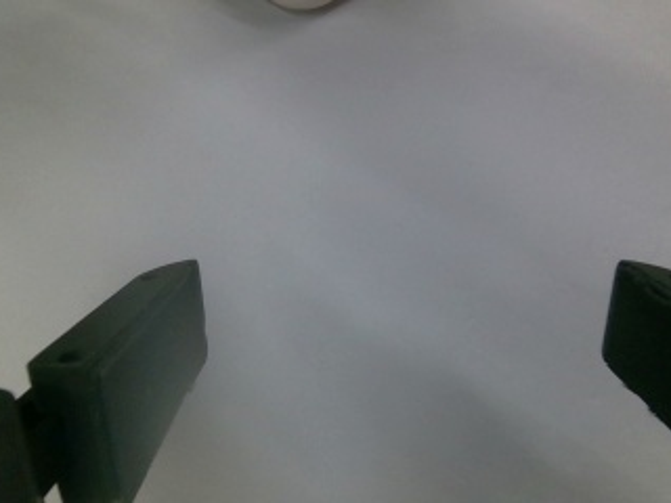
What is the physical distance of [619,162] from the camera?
6.99 inches

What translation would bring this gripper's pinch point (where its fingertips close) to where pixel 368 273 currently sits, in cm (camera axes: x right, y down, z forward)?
(-0.4, 0.1, 4.4)

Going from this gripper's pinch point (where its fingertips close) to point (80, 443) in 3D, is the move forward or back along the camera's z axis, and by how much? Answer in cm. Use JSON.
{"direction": "back", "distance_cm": 5.0}

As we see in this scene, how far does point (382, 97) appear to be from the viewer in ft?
0.674

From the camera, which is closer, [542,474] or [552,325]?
[542,474]

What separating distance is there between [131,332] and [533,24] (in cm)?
24.9

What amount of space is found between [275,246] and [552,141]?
0.122m

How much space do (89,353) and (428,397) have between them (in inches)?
3.77

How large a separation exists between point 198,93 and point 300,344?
134 millimetres

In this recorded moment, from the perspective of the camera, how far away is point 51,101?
0.214m

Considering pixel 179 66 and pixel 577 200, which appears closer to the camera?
pixel 577 200

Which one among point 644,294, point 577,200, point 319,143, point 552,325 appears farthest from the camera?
point 319,143

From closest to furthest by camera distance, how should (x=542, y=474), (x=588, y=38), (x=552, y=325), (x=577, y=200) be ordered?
(x=542, y=474) → (x=552, y=325) → (x=577, y=200) → (x=588, y=38)

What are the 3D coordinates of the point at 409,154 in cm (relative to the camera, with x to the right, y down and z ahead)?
(3.1, -4.0, 18.5)

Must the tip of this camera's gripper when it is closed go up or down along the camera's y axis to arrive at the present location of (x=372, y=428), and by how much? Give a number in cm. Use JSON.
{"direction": "down", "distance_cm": 4.4}

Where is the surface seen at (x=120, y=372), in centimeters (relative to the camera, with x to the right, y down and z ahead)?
(-3.0, 1.7, 6.5)

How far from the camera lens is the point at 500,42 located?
0.738 feet

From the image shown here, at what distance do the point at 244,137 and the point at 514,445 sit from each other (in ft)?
0.502

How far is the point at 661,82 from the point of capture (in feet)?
0.667

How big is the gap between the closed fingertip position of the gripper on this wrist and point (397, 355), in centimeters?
3.8

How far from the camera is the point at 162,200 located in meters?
0.178

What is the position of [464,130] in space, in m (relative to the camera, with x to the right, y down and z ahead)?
(0.055, -0.051, 0.191)

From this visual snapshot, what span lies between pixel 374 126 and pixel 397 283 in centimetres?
7.7

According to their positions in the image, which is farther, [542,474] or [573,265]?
[573,265]

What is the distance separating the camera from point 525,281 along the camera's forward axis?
151 millimetres

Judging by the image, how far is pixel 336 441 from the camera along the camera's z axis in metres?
0.127

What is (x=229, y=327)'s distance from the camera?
0.148m
